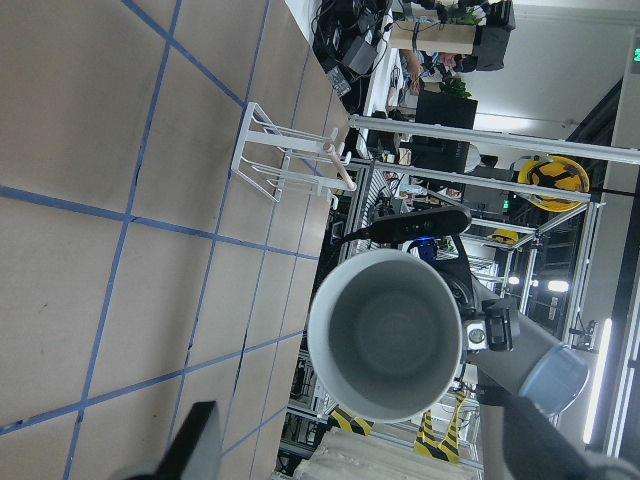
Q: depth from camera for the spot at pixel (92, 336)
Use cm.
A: roughly 57.2 centimetres
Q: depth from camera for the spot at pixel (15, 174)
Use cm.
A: roughly 43.1 centimetres
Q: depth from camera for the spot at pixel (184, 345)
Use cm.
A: roughly 79.1 centimetres
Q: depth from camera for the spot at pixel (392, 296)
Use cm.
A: roughly 27.1 centimetres
